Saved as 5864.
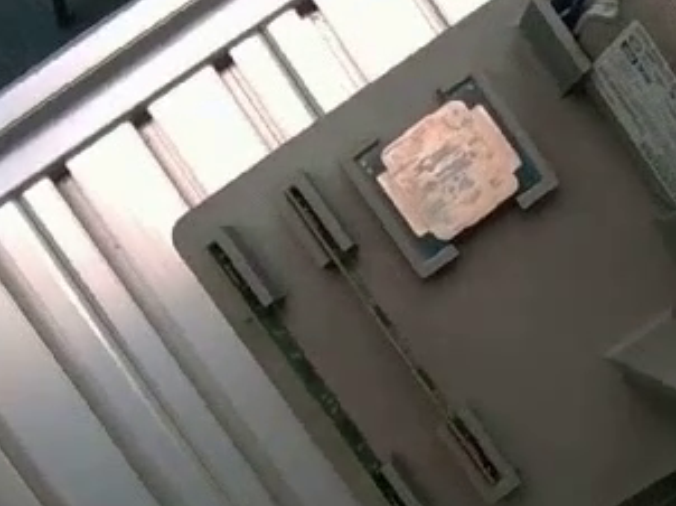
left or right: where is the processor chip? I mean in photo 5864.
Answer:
right
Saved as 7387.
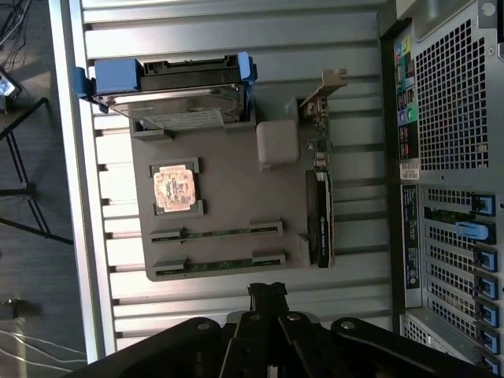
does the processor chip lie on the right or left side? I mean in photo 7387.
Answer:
left
